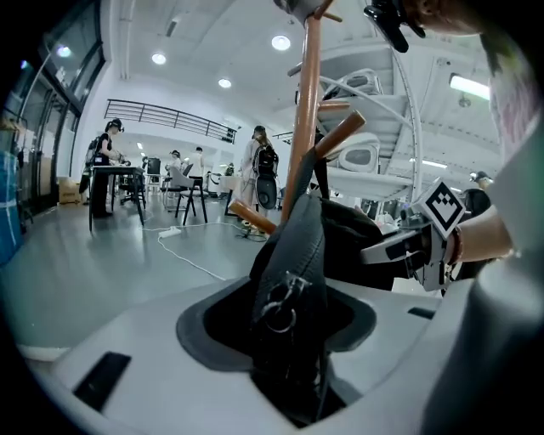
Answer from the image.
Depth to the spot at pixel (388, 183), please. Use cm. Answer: 43.4 cm
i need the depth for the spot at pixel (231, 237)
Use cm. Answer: 142.0 cm
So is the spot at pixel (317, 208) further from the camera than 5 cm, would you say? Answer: yes
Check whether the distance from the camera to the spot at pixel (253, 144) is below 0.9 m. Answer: no
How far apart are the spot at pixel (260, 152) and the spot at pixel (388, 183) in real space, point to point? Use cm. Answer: 141.7 cm
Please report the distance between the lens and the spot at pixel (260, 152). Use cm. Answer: 150.6 cm
